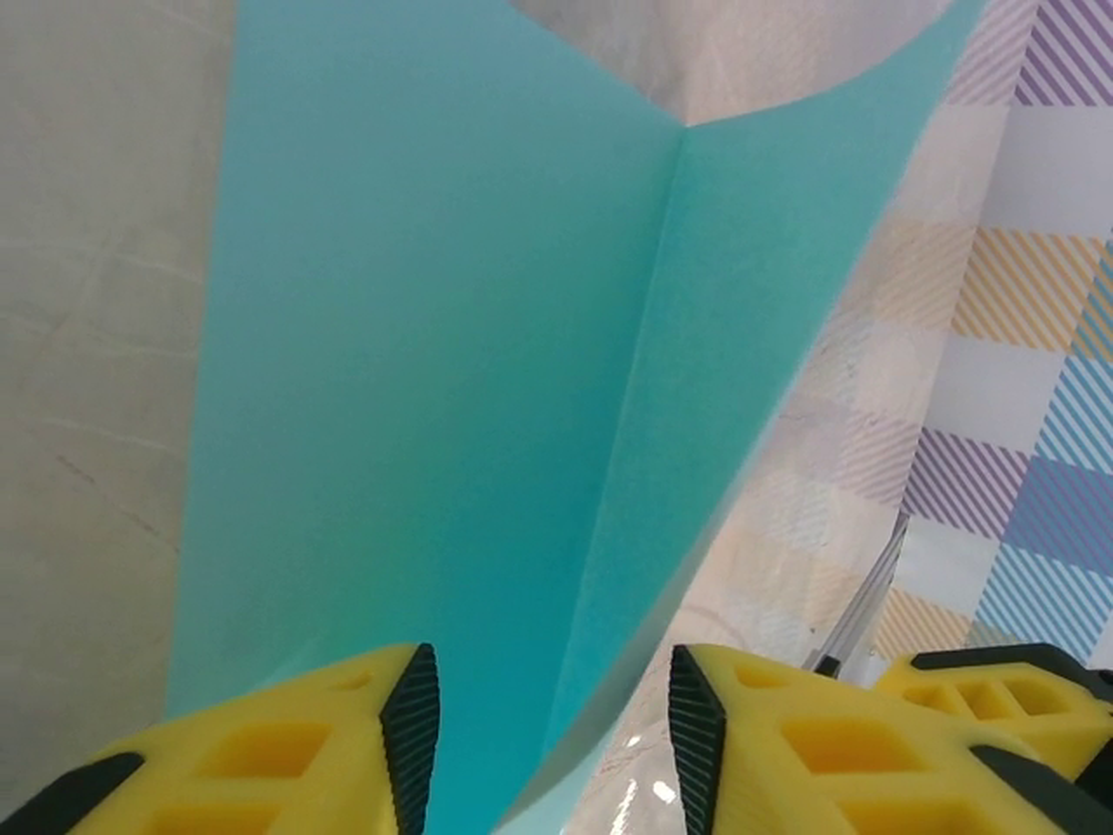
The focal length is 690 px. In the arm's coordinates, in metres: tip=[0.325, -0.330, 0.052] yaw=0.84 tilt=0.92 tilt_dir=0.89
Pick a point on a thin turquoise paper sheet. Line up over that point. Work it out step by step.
Thin turquoise paper sheet: at (439, 456)
Going straight down, the gripper lands at: (391, 588)
Gap right in the image ~ 0.012 m
Gap up in the image ~ 0.020 m
Image right, in the arm's axes = (cos(yaw), sin(yaw)) = (cos(0.84), sin(0.84)) = (0.667, 0.745)
Image up, in the arm's axes = (-sin(yaw), cos(yaw)) = (-0.745, 0.667)
Move = gap right * image right + gap up * image up = 0.012 * (0.667, 0.745) + 0.020 * (-0.745, 0.667) = (-0.007, 0.022) m
Target = tip + move = (0.325, -0.330) + (-0.007, 0.022) = (0.318, -0.308) m
Distance to move = sqrt((-0.007)**2 + 0.022**2) = 0.023 m
Lined up before the move (within 0.02 m)? 0.023 >= 0.02, so no
